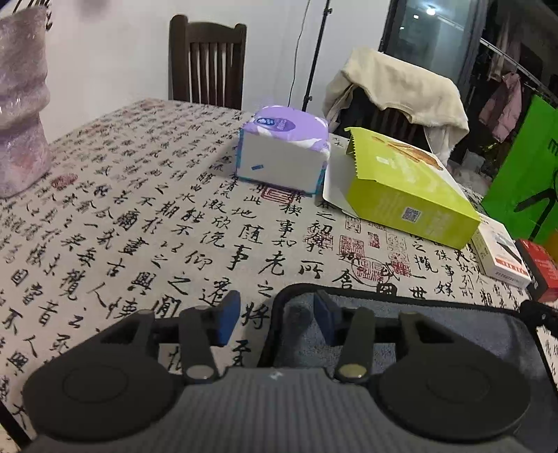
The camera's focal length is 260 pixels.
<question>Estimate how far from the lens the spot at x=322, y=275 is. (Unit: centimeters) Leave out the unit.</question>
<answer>20.1</answer>
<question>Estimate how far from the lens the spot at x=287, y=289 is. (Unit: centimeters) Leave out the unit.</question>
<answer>17.1</answer>
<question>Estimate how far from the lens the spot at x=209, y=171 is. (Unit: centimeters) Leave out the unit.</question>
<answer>28.8</answer>
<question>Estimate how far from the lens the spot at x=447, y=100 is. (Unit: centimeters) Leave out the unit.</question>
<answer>83.9</answer>
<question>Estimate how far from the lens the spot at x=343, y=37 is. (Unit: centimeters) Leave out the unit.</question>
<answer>117.2</answer>
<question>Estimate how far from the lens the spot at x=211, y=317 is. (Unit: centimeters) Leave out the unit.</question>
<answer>9.9</answer>
